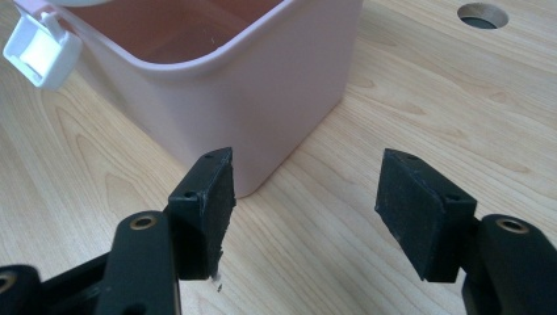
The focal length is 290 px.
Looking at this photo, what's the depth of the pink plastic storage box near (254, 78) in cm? Approximately 14.1 cm
